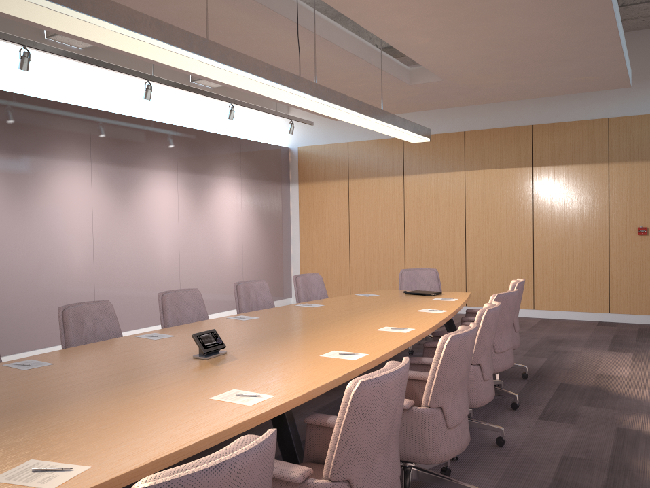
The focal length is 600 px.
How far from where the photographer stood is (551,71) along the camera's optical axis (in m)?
6.39

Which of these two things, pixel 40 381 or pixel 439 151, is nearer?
pixel 40 381

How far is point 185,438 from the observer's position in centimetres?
210

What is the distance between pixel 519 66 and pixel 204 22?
328 centimetres

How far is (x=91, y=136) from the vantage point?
7631mm

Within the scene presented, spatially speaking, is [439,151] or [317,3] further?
[439,151]

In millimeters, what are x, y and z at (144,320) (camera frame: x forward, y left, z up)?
(8410, 2521, -1066)

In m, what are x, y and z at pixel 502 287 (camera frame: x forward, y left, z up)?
(9.76, -2.89, -0.70)

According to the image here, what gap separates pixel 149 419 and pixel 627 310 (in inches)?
328

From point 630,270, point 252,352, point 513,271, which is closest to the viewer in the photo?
point 252,352

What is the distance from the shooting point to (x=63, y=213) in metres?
7.28

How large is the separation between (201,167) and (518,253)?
522cm

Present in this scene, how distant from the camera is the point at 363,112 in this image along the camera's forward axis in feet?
16.7

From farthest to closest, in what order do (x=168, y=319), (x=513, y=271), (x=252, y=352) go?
(x=513, y=271)
(x=168, y=319)
(x=252, y=352)

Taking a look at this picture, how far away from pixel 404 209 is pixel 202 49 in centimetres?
755

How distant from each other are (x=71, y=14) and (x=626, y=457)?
3.97 meters

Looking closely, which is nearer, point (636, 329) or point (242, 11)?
point (242, 11)

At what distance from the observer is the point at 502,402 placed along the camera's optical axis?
16.5 feet

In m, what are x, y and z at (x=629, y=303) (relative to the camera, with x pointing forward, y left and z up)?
(8.86, -4.49, -0.88)

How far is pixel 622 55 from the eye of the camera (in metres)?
5.81

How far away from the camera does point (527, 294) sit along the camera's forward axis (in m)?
9.57

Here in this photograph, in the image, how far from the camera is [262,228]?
429 inches

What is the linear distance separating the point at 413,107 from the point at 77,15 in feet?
20.1
